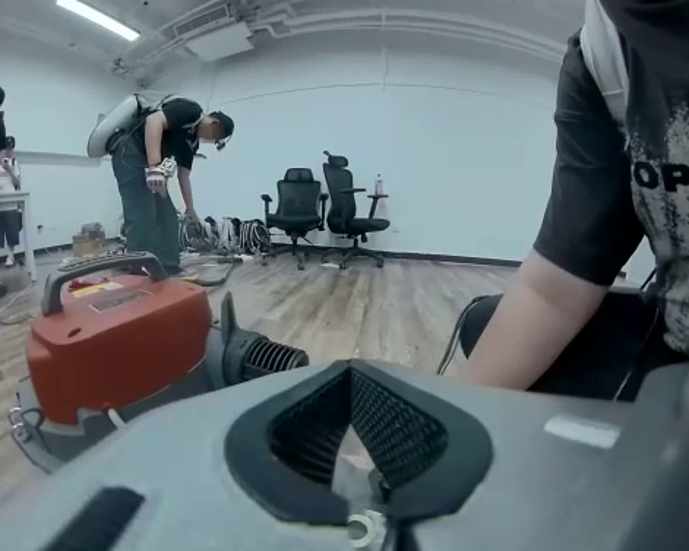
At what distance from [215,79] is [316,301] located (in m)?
3.79

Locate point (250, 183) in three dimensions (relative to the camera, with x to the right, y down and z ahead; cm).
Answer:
(-126.1, -122.2, 267.7)

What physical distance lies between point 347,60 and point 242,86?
5.097ft

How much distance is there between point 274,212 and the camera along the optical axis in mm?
2656

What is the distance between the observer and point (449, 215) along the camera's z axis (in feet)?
7.88

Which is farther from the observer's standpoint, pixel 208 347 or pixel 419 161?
pixel 419 161

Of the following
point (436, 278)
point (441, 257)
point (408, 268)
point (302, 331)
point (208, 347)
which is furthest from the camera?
point (441, 257)

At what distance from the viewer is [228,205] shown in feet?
9.14

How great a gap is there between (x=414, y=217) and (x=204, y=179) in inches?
118.64

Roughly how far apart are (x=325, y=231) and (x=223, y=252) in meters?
1.29

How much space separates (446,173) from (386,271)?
140.3cm

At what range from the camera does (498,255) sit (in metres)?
2.42

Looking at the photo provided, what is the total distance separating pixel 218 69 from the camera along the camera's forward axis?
2.31 m

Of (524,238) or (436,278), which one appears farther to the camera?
(524,238)

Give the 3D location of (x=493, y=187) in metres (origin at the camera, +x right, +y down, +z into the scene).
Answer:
(1.780, -1.014, 2.214)

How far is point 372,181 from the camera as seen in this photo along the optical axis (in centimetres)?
244.9

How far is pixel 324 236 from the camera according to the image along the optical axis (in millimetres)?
2734

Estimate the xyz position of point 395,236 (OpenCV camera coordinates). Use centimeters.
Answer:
(61.3, -46.8, 257.5)

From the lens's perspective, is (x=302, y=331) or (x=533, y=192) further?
(x=533, y=192)

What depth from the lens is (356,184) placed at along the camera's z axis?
2.49 m

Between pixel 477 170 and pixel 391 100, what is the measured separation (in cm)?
133.3

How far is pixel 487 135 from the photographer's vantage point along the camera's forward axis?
6.732ft

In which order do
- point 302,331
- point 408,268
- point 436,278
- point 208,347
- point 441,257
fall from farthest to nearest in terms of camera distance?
point 441,257
point 408,268
point 436,278
point 302,331
point 208,347
